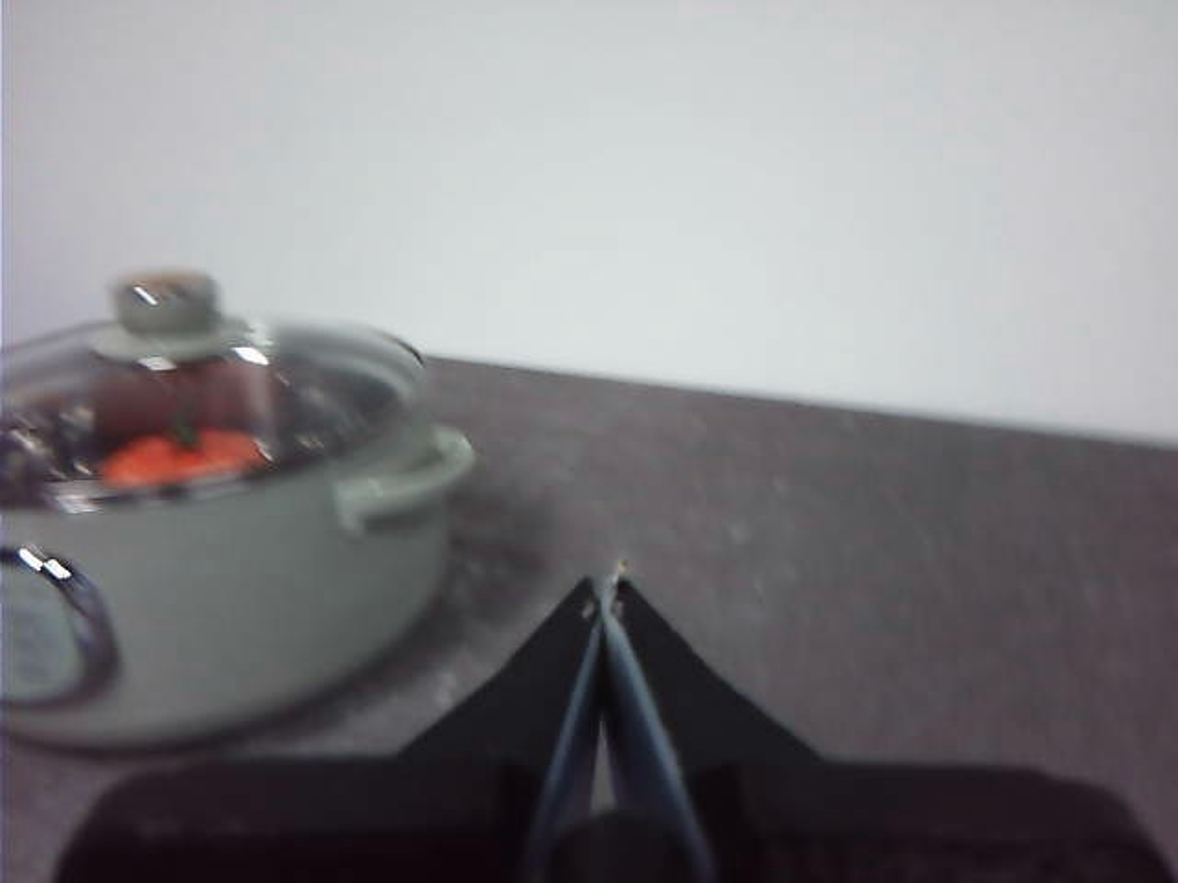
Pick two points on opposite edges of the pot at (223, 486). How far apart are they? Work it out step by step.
Real size ≈ 18.8 cm
Opposite edges: (237, 319), (237, 725)
Apparent size = 725 − 319 = 406 px
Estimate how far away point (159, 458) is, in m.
0.414
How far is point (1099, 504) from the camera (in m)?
0.599
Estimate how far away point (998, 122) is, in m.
0.657
